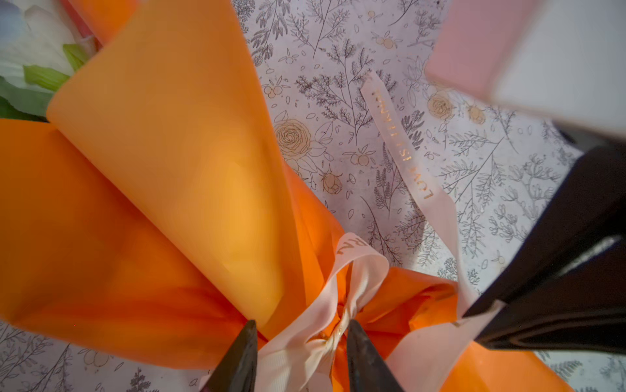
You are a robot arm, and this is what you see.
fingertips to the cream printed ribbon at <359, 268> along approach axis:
33 millimetres
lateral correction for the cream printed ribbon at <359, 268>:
Right
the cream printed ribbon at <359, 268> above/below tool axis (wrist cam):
Up 3 millimetres
